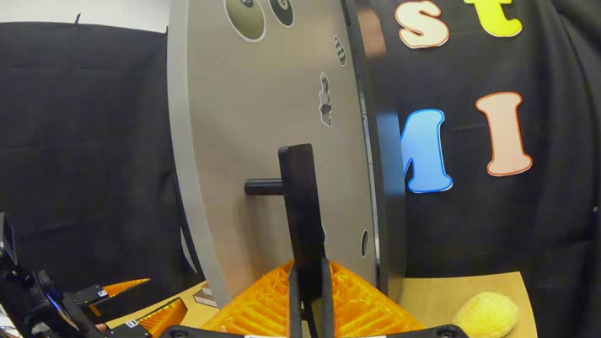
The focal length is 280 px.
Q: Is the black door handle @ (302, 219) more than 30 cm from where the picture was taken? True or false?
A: false
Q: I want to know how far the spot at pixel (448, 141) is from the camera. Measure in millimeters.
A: approx. 739 mm
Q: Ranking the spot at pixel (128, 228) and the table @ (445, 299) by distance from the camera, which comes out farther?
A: the spot at pixel (128, 228)
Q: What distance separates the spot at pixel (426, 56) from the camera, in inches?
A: approx. 28.9 in
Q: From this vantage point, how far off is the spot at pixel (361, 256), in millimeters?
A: approx. 354 mm
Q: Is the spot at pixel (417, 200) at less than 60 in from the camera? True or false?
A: true
